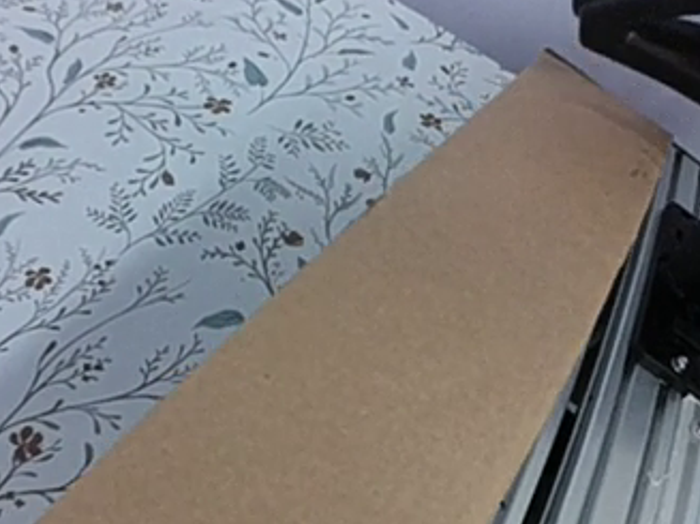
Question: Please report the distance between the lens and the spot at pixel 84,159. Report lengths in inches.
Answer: approximately 15.5 inches

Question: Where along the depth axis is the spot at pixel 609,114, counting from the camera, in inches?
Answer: approximately 9.9 inches

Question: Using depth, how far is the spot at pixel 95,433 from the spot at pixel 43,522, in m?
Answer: approximately 0.209 meters

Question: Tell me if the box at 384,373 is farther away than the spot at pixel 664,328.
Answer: no

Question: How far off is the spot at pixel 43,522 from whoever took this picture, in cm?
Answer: approximately 10.2 centimeters

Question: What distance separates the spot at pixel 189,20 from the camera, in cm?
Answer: approximately 51.6 centimeters

